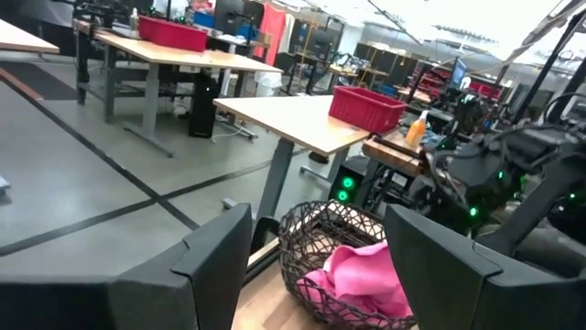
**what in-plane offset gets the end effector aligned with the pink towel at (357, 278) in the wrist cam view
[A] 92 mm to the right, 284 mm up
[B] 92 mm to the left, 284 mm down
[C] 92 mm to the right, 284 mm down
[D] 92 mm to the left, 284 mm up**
C

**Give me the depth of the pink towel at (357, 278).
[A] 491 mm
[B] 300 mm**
A

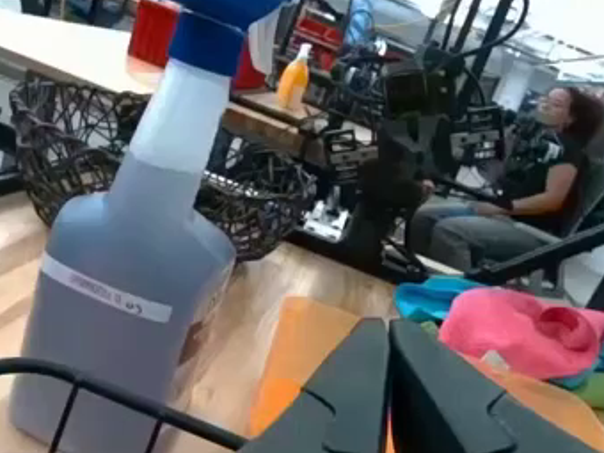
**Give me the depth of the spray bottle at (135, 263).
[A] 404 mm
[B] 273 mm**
B

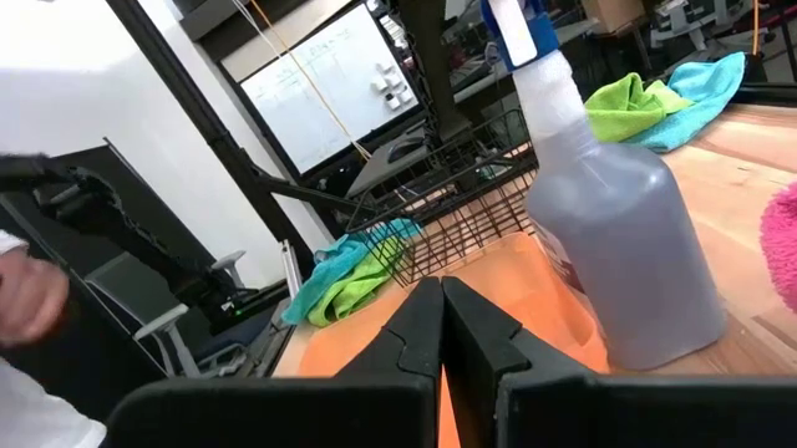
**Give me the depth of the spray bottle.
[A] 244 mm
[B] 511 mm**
A

